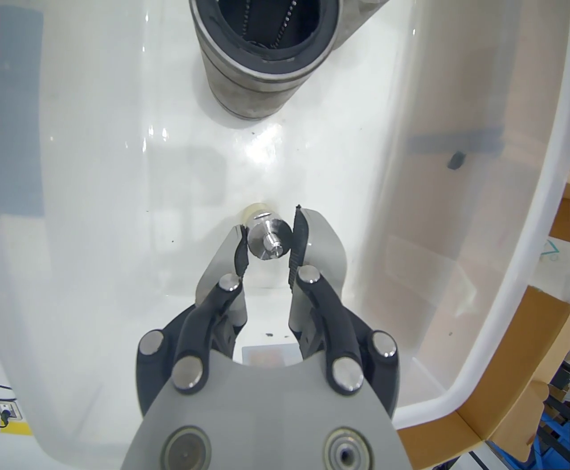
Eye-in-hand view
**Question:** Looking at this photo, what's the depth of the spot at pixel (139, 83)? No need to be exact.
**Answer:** Close to 5 in.

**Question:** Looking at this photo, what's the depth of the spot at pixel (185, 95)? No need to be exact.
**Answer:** Close to 5 in.

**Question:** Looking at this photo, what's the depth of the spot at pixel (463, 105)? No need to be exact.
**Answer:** Close to 4 in.

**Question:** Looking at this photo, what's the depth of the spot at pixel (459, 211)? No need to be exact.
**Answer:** Close to 4 in.

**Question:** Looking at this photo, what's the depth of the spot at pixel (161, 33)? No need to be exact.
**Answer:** Close to 4 in.

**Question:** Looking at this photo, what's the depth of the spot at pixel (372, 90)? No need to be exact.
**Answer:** Close to 6 in.

